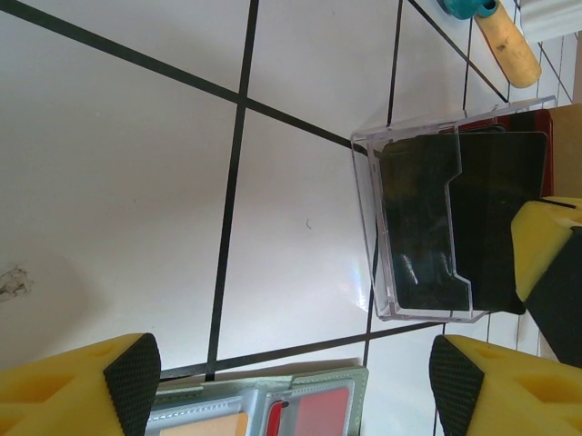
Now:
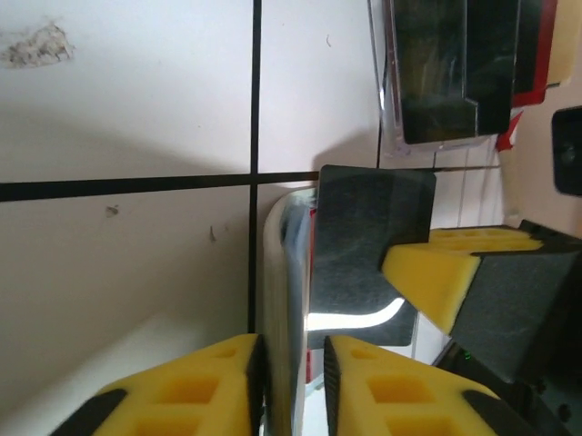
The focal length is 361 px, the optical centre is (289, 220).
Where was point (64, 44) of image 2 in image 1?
[23, 282]
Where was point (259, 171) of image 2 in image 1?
[216, 359]
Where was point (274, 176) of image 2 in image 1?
[233, 362]
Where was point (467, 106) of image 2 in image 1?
[458, 285]
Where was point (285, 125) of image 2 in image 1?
[251, 311]
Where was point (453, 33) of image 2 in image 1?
[438, 217]
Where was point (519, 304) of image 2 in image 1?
out of view
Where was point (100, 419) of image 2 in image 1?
on the gripper
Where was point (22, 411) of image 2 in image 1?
out of view
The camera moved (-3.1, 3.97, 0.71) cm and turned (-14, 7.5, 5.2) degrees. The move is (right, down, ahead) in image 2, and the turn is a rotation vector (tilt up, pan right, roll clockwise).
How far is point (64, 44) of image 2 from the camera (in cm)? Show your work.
Same point in image 1: (23, 282)
Lens distortion: small
Corrected for the turn = (23, 282) rotated by (14, -7.5, -5.2) degrees = (-47, 223)
Parallax in y = 223 - 44 = 179 px
Pixels from centre = 223 - 220 = 3 px
Depth = (focal length × move down - pixels from centre × move ahead) / parallax = (361 × 3.97 - 3 × 0.71) / 179 = (1433.17 - 2.13) / 179 = 1431.04 / 179 = 8.0 cm
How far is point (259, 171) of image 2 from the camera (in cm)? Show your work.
Same point in image 1: (216, 359)
Lens distortion: small
Corrected for the turn = (216, 359) rotated by (14, -7.5, -5.2) degrees = (180, 275)
Parallax in y = 275 - 171 = 104 px
Pixels from centre = 275 - 220 = 55 px
Depth = (focal length × move down - pixels from centre × move ahead) / parallax = (361 × 3.97 - 55 × 0.71) / 104 = (1433.17 - 39.05) / 104 = 1394.12 / 104 = 13.4 cm
